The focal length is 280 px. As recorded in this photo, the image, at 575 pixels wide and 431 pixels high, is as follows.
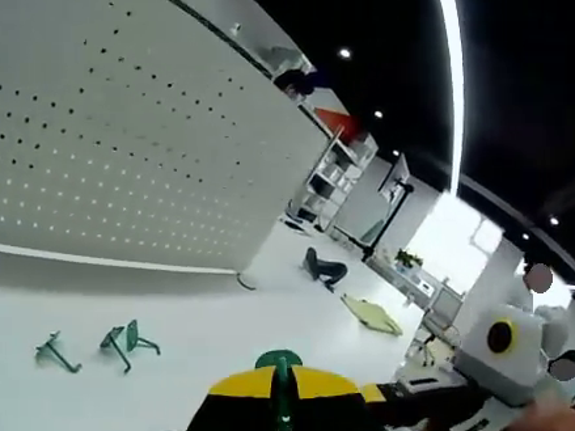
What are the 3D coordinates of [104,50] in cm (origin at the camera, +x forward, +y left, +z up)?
(21.8, 20.0, 19.1)

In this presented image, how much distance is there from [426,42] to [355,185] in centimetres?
352.2

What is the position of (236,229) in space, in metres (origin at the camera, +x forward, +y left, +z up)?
(0.547, 0.102, -0.028)

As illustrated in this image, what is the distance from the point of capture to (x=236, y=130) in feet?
1.371

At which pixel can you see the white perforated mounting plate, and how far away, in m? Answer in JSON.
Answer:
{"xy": [100, 151], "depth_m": 0.281}

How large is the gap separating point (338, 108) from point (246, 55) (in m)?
2.582

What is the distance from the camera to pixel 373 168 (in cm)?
565.0

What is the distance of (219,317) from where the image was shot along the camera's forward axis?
17.00 inches

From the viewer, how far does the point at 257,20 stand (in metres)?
2.642

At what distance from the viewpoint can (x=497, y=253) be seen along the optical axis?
451.4cm

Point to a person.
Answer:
(533,283)

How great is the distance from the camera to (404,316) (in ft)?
3.958

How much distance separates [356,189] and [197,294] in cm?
537.7

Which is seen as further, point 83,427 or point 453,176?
point 453,176

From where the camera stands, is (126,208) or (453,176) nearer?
(126,208)

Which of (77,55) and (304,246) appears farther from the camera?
(304,246)

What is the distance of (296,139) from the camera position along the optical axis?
526mm

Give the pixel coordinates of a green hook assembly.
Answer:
[280, 366]

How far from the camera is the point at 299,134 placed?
522 mm

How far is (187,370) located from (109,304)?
136 mm
